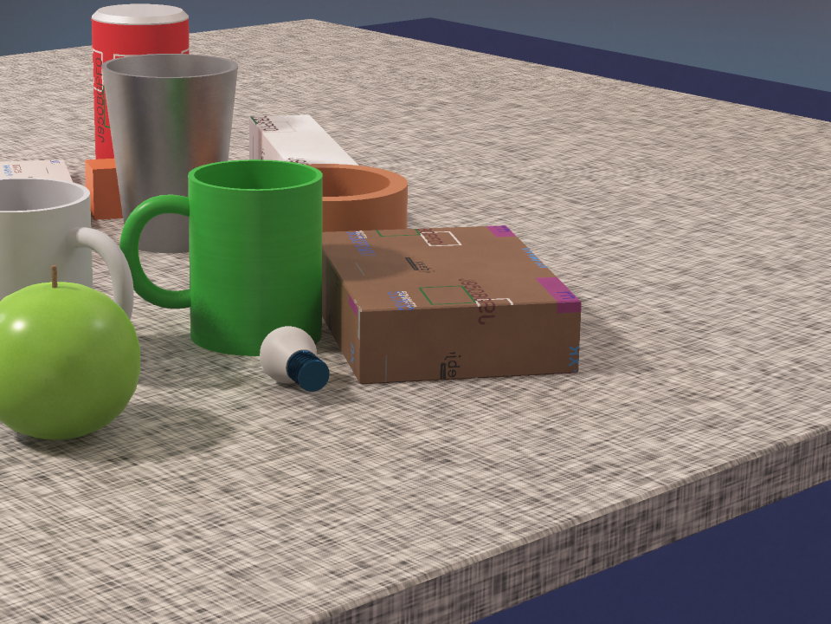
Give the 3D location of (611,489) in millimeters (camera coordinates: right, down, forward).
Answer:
(87, 78, 898)

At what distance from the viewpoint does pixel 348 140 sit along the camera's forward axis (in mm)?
1574

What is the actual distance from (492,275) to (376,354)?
0.303ft

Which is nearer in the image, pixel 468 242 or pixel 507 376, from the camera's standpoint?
pixel 507 376

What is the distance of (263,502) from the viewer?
87.6 centimetres

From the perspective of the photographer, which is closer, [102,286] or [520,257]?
[520,257]

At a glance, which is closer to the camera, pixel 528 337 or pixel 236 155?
pixel 528 337

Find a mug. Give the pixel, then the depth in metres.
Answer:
(242, 252), 1.050 metres

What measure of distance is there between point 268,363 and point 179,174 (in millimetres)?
258

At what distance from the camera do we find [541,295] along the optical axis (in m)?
1.045

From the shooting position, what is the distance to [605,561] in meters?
0.883

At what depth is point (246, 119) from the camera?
5.397ft

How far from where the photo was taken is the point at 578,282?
120.9 centimetres

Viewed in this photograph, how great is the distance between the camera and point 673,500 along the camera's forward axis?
35.70 inches

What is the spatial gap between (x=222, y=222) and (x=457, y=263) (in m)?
0.134

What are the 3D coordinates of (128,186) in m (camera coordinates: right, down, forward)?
(-0.176, -0.077, 1.248)

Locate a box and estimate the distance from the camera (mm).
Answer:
[446,305], 1024 mm

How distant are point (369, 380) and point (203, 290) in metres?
0.107

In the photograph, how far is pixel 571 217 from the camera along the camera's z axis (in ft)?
4.459
